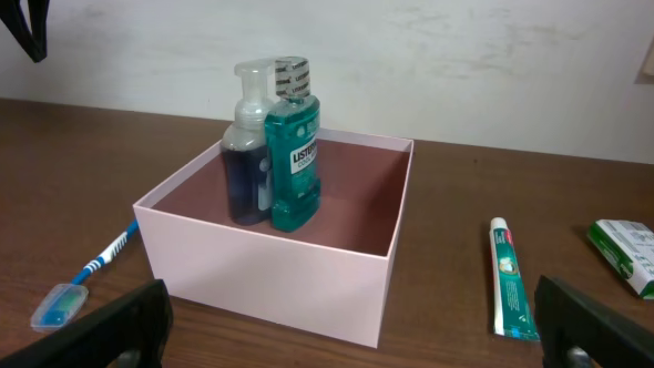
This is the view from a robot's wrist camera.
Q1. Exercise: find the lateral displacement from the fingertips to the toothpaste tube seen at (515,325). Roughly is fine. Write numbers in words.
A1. Right fourteen centimetres.

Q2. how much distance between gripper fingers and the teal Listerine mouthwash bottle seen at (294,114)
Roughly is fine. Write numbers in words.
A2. Twenty-five centimetres.

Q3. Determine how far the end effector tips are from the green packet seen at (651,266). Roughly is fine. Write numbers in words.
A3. Thirty-six centimetres.

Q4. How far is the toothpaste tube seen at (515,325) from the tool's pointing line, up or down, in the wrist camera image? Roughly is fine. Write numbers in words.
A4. Down sixteen centimetres.

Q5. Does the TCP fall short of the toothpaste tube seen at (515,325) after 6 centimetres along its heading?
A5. Yes.

